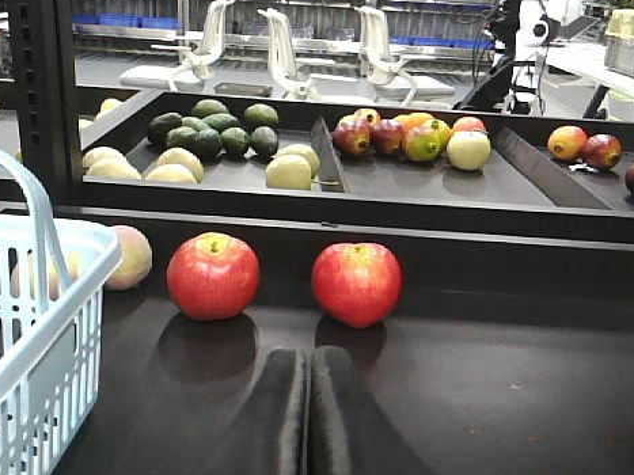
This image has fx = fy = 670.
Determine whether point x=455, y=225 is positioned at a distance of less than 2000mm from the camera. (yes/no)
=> yes
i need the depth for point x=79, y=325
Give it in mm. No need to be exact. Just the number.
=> 487
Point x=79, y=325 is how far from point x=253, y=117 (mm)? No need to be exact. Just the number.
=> 1076
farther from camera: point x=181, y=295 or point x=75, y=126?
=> point x=75, y=126
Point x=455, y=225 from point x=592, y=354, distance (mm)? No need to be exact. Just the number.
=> 275
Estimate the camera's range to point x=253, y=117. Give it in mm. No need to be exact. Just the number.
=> 1510
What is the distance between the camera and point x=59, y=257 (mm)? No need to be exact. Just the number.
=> 425
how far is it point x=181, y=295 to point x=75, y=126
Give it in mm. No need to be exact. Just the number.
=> 323
